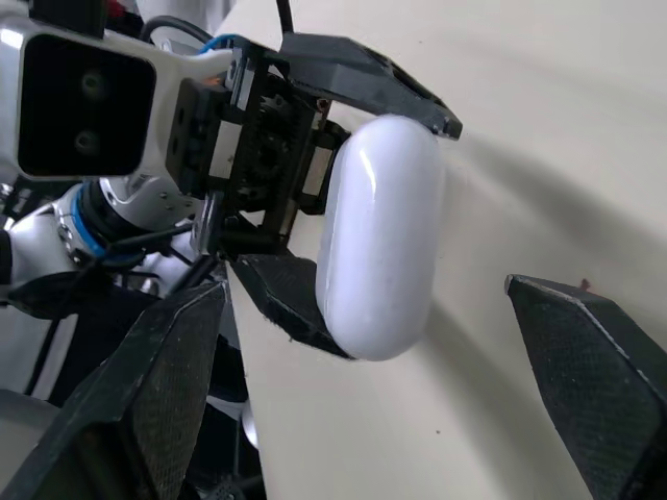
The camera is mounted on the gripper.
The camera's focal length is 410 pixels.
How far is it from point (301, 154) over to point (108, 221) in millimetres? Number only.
187
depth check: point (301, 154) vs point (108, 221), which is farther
point (108, 221)
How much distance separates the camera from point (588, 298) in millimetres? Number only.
76
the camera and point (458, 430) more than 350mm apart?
No
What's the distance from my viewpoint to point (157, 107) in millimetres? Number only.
146
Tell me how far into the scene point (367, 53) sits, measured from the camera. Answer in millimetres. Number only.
107
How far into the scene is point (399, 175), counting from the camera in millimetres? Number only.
77
